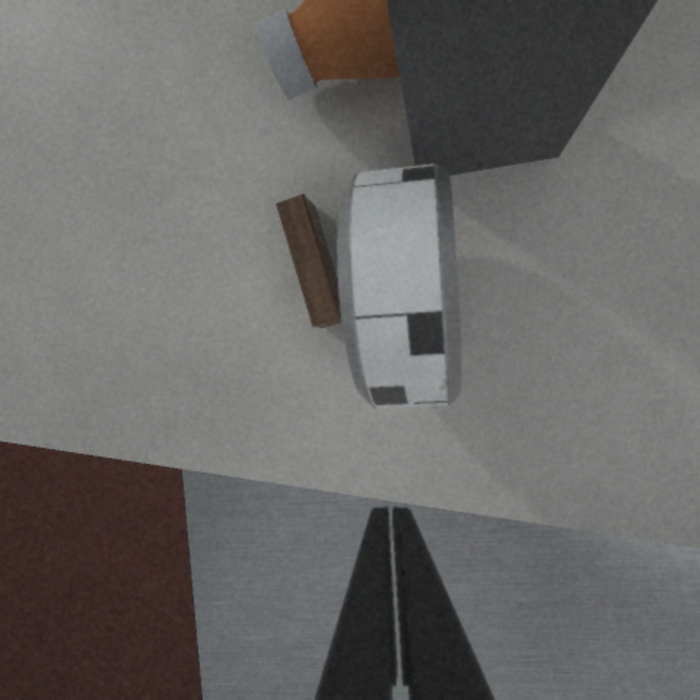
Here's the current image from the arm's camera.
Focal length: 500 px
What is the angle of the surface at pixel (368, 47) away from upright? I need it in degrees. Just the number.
31
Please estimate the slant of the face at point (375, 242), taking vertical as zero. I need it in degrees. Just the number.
74
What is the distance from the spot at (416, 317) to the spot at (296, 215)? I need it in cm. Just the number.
9.4
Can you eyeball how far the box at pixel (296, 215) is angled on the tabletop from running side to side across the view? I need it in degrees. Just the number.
73
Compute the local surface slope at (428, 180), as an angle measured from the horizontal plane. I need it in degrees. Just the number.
46
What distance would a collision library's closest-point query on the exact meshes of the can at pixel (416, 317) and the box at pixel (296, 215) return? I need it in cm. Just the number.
1.2
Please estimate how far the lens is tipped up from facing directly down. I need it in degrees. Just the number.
11
